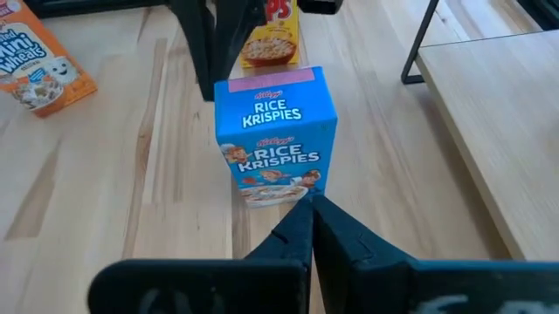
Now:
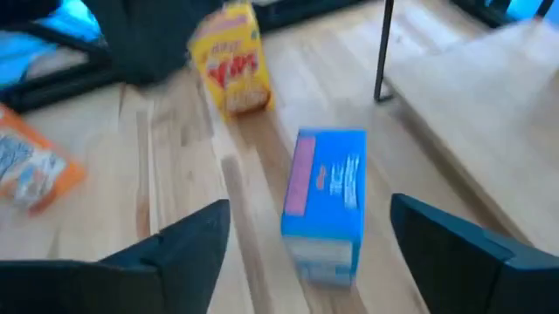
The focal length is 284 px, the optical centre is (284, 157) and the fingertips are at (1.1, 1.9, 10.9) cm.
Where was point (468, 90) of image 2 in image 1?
[504, 85]
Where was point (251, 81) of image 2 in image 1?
[279, 30]
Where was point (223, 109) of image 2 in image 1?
[244, 55]
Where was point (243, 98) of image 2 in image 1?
[267, 47]
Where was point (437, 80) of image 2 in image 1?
[472, 69]
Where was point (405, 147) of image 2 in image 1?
[421, 133]
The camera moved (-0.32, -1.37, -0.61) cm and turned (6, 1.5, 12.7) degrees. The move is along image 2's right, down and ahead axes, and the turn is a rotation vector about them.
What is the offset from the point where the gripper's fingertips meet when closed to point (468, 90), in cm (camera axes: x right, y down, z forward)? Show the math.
In image 1: (504, 85)
Lens distortion: small
Corrected for the turn = (504, 85) rotated by (-6, -1.5, -12.7) degrees = (470, 74)
Parallax in y = 74 - 90 = -16 px
Pixels from centre = 74 - 157 = -83 px
Depth = (focal length * move down - pixels from centre * move ahead) / parallax = (284 * (-1.37) - (-83) * (-0.61)) / (-16) = (-389.08 - 50.63) / (-16) = -439.71 / (-16) = 27.5 cm
Right of the camera: about 18.0 cm
Down from the camera: about -6.6 cm
Offset = (right, down, depth) - fingertips = (18.0, -6.6, 27.5) - (1.1, 1.9, 10.9) = (16.9, -8.5, 16.6) cm
Is that point where the fingertips would close? no
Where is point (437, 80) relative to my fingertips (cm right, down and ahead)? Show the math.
In image 1: (472, 69)
Lens distortion: small
Corrected for the turn = (472, 69) rotated by (-6, -1.5, -12.7) degrees = (436, 65)
Parallax in y = 65 - 80 = -15 px
Pixels from centre = 65 - 157 = -92 px
Depth = (focal length * move down - pixels from centre * move ahead) / parallax = (284 * (-1.37) - (-92) * (-0.61)) / (-15) = (-389.08 - 56.12) / (-15) = -445.2 / (-15) = 29.7 cm
Right of the camera: about 16.1 cm
Down from the camera: about -8.2 cm
Offset = (right, down, depth) - fingertips = (16.1, -8.2, 29.7) - (1.1, 1.9, 10.9) = (15.0, -10.1, 18.8) cm
Is that point where the fingertips would close? no
